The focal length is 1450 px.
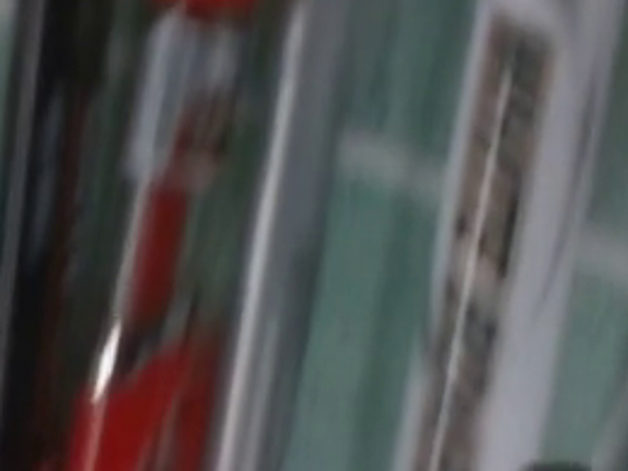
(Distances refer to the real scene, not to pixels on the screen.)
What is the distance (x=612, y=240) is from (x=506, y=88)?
0.102ft

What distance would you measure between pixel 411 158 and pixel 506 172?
0.067ft

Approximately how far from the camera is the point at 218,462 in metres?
0.173

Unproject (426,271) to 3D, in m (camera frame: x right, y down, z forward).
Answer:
(0.014, 0.004, 0.180)

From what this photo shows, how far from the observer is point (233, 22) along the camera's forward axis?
0.539 ft

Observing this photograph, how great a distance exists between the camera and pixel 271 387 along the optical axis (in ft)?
0.573

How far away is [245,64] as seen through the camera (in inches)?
6.59

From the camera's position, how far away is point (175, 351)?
0.557 ft

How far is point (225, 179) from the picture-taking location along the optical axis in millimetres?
170

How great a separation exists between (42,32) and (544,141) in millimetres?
57

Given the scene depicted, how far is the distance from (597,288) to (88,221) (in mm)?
63

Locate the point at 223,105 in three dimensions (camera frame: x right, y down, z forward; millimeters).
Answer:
(-10, -15, 166)

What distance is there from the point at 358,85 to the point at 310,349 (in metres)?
0.033

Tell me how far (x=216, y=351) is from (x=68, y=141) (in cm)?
3.0

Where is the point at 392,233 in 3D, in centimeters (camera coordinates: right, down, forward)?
(1.0, 0.0, 18.1)

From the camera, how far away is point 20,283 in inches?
6.60

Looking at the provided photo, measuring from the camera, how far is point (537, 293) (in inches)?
6.40

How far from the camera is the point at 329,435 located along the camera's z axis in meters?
0.184
